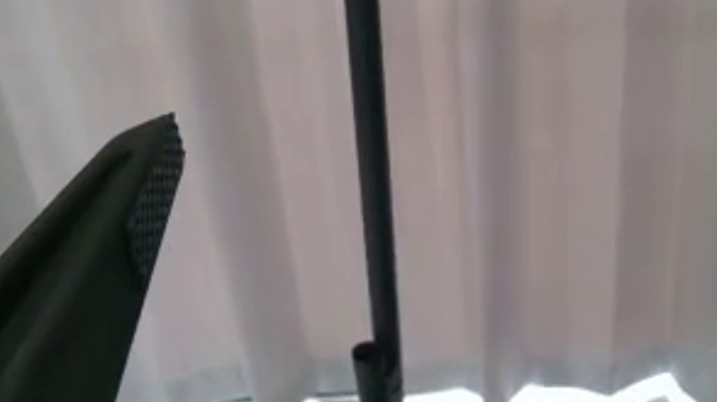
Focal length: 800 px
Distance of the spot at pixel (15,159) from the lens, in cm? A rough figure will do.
approximately 124 cm
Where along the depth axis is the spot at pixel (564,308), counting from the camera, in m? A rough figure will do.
approximately 1.40 m
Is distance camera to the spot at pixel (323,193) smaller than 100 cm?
no
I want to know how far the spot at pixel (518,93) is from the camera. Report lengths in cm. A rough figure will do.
approximately 116 cm
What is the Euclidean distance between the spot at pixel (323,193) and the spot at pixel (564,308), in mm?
approximately 488 mm
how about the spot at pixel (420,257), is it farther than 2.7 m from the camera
no
